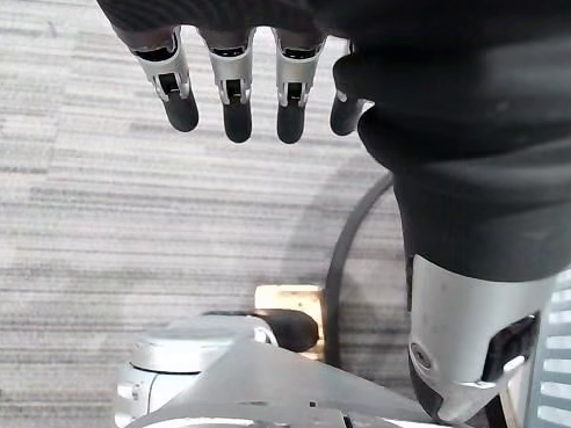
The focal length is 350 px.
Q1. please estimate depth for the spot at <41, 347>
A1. Roughly 48.3 centimetres

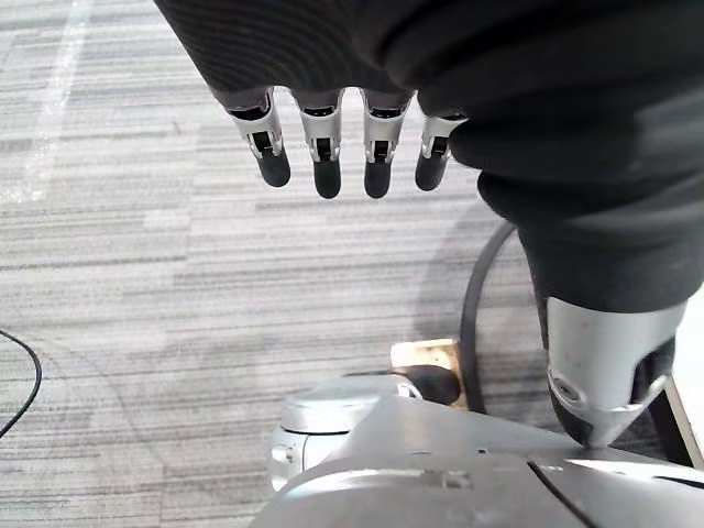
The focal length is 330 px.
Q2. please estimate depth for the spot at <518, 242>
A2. Roughly 58.0 centimetres

